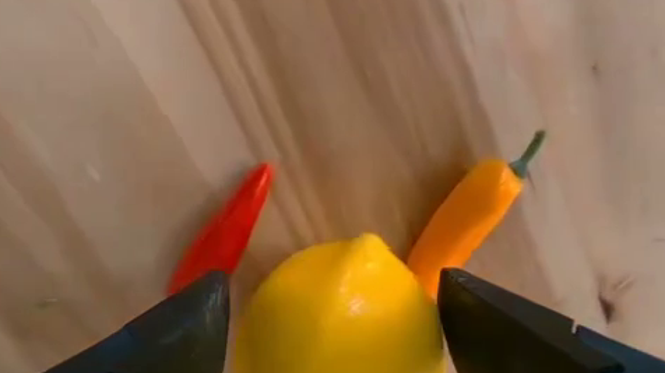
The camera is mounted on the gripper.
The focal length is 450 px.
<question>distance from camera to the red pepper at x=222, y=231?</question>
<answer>~12 centimetres</answer>
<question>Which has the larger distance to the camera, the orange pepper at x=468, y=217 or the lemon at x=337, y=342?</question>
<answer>the orange pepper</answer>
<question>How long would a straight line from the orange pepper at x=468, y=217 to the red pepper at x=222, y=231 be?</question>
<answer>~7 centimetres</answer>
